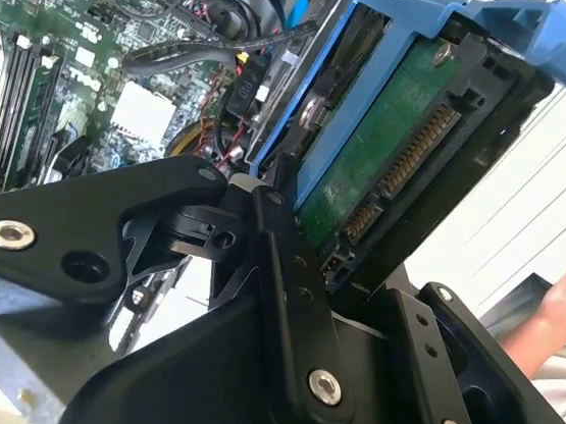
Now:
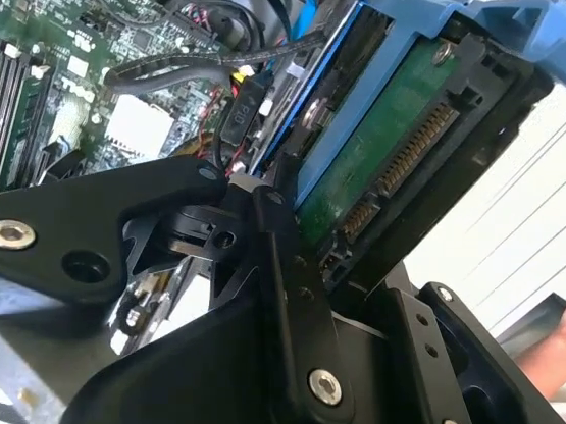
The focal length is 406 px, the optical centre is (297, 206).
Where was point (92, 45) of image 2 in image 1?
[98, 36]
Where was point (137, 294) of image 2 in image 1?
hidden
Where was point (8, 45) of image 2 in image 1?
[20, 36]
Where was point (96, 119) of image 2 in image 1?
[102, 107]
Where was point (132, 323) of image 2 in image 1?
[136, 302]
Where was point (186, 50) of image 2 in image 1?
[188, 40]
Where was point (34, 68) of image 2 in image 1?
[44, 58]
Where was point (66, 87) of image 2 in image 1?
[74, 76]
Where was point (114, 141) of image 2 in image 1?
[119, 127]
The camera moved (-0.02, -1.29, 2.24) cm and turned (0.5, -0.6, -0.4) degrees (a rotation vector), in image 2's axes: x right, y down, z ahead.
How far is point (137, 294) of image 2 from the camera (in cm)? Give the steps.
In image 1: hidden, so can't triangulate
Depth by eye ≈ 40.6 cm
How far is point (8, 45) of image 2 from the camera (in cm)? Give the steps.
In image 1: (20, 36)
Lens distortion: small
With the camera's turn undone = (20, 36) rotated by (-0.5, 0.6, 0.4) degrees = (28, 39)
Shift in x = 28 - 8 = 20 px
Pixels from centre = 28 - 297 = -269 px
Depth = (focal length * move right - pixels from centre * move ahead) / shift = (406 * (-0.02) - (-269) * 2.24) / 20 = (-8.12 - (-602.56)) / 20 = 594.44 / 20 = 29.7 cm
